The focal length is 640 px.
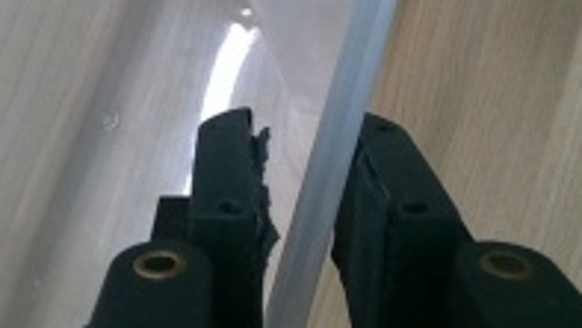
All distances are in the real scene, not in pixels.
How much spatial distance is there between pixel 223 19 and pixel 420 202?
4.83 inches

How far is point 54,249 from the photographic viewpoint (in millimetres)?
183

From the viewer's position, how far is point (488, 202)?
17.7 cm

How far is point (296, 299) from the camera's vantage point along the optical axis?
87 millimetres

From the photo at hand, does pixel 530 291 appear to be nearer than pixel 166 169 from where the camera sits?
Yes

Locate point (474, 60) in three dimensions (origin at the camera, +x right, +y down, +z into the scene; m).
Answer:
(0.050, -0.029, 0.182)

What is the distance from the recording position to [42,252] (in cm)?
18.4

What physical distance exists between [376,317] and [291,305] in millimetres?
12

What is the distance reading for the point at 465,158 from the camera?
17.9cm

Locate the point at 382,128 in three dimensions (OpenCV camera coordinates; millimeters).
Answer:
(13, -5, 98)

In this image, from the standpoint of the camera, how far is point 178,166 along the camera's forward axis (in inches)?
7.22

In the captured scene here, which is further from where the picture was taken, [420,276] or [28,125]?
[28,125]

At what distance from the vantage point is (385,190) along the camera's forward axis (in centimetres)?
8.3

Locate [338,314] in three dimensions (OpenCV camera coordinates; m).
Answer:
(0.012, 0.040, 0.176)

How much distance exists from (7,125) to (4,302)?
5.3 centimetres

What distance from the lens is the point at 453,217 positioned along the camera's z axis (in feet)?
0.257

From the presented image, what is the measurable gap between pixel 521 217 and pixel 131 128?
0.111 meters

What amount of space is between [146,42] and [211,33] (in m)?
0.020

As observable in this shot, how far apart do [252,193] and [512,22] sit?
128 mm

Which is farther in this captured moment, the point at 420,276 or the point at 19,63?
the point at 19,63

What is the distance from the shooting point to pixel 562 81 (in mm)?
180
